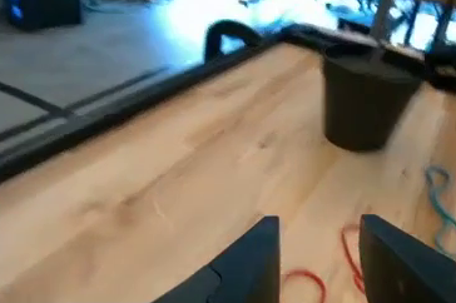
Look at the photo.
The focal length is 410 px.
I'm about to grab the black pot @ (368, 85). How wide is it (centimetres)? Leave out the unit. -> 9.2
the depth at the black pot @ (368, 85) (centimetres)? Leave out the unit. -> 40.9
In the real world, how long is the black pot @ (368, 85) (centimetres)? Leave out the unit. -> 13.0
